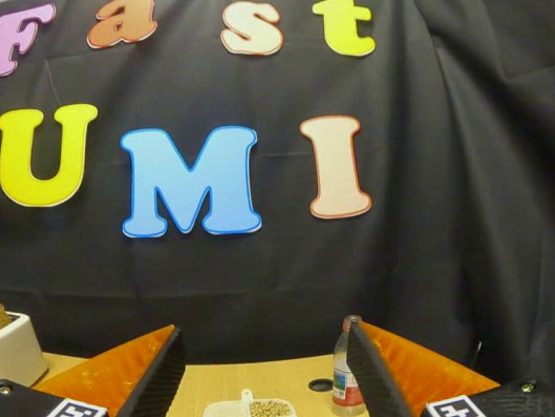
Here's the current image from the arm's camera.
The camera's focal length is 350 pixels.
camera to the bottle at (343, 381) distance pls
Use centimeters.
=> Somewhere near 45.3 cm.
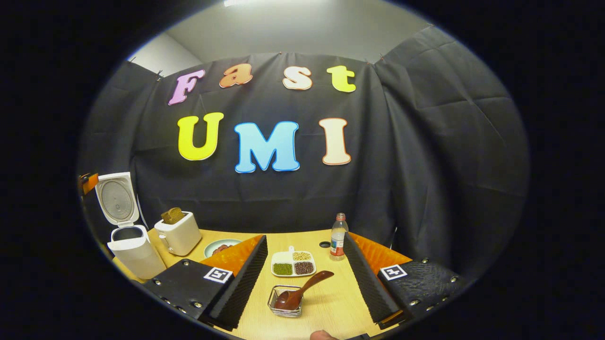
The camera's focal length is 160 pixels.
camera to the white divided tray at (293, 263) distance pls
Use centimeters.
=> Somewhere near 43.1 cm.
